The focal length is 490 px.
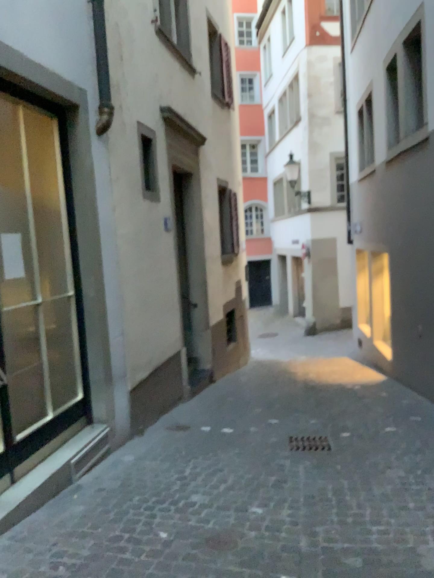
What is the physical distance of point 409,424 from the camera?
15.0 ft

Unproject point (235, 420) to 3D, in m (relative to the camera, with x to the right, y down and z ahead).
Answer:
(0.19, 1.39, 4.91)

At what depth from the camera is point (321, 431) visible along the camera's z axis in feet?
14.9

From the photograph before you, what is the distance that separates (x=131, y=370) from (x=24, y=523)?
192cm

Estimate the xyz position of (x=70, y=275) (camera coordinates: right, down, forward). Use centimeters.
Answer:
(-120, -6, 401)

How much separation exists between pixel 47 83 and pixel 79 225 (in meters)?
1.10

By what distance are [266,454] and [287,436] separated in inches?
20.1

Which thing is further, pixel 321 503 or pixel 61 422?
pixel 61 422

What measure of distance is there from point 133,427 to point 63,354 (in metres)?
1.11

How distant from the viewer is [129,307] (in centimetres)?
445

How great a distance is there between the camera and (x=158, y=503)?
10.0 ft

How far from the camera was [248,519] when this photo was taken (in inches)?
113

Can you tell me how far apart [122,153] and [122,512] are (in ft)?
9.84

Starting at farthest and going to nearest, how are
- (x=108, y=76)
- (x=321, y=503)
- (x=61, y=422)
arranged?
1. (x=108, y=76)
2. (x=61, y=422)
3. (x=321, y=503)

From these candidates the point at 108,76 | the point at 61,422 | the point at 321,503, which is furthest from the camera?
the point at 108,76

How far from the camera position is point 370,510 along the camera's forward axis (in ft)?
9.62

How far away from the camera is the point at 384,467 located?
3604mm

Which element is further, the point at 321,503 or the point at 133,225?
the point at 133,225

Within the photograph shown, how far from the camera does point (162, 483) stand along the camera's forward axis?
3.37 m

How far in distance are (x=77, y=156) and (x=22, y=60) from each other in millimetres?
931

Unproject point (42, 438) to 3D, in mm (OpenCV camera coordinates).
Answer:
(-1192, 1071, 3350)

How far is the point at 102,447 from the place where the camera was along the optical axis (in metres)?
3.86
